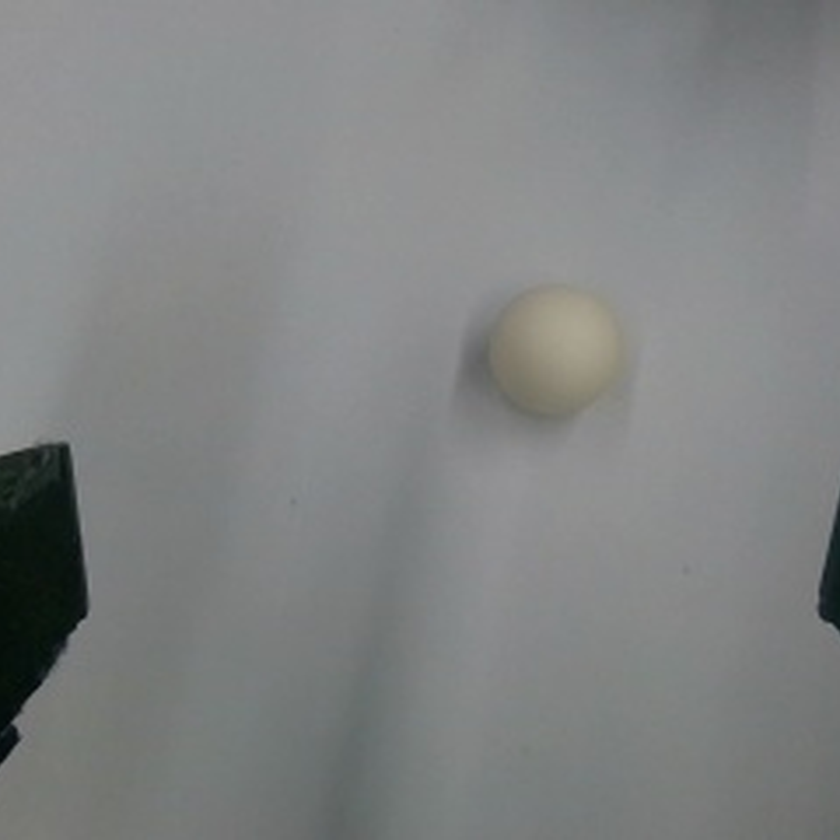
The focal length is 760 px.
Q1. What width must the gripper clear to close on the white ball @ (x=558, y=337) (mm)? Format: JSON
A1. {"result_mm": 38}

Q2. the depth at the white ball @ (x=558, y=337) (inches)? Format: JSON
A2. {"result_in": 8.7}

